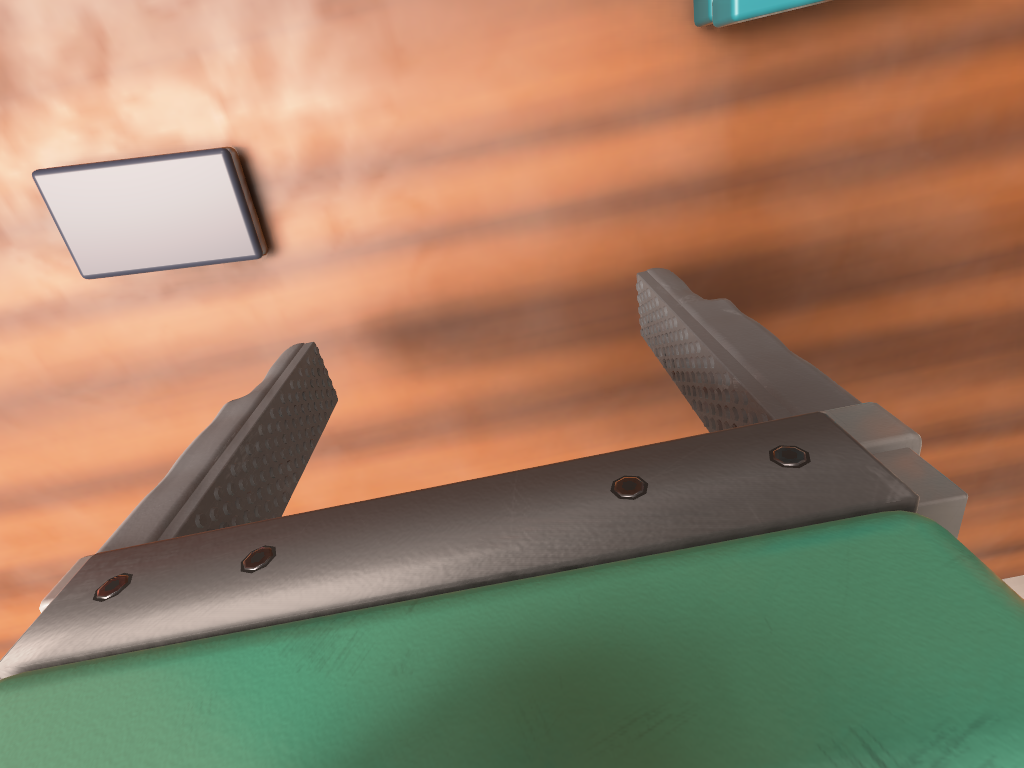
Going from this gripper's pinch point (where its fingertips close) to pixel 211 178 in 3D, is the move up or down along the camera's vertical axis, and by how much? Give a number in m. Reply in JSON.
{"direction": "up", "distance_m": 0.058}

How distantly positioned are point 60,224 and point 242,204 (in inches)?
2.61

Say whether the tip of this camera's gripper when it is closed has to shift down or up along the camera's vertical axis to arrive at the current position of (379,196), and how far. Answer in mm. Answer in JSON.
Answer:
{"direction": "up", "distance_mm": 57}

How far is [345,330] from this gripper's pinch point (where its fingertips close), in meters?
0.077

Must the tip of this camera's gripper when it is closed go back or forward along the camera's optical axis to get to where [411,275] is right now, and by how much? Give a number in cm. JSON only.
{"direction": "forward", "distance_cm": 3.6}

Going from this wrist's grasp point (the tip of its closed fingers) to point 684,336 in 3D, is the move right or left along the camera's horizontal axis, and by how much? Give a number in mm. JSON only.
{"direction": "right", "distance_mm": 55}

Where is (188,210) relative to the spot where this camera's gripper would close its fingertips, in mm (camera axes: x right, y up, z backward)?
(-108, 48, -9)

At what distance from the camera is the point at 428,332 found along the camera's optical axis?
233 millimetres

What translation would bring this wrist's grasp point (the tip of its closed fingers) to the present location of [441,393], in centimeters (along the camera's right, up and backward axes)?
(-2.2, -2.0, -6.3)

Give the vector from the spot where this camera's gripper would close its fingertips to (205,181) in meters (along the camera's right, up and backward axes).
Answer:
(-0.099, 0.057, -0.005)

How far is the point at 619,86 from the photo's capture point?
19.4 cm

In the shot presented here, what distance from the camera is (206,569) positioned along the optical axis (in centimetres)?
7.2

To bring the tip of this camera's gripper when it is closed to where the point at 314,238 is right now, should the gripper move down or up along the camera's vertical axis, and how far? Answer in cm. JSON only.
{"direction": "up", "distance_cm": 4.2}

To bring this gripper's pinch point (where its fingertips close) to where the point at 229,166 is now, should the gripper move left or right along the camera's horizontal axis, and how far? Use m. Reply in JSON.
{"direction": "left", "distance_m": 0.090}

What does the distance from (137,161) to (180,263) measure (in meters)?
0.036

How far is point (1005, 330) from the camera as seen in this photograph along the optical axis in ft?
0.825

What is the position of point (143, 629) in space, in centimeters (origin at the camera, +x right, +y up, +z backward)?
(-4.5, -3.0, -6.4)

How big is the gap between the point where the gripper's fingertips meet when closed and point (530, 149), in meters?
0.077

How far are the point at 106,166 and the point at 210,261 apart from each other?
43 millimetres

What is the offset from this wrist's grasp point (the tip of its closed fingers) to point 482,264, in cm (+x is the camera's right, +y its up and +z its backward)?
(-0.1, 3.4, -3.6)
